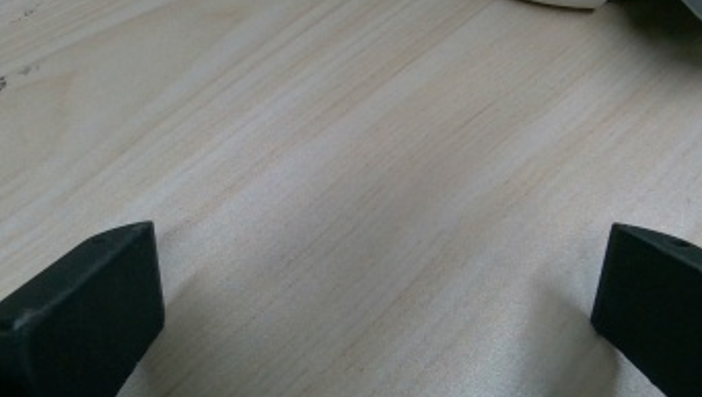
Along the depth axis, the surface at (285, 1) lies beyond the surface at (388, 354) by two inches.
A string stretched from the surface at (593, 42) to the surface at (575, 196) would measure two inches.
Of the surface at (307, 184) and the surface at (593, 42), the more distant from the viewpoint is the surface at (593, 42).
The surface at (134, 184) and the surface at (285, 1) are three inches apart.
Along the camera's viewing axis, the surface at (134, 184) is four inches out.
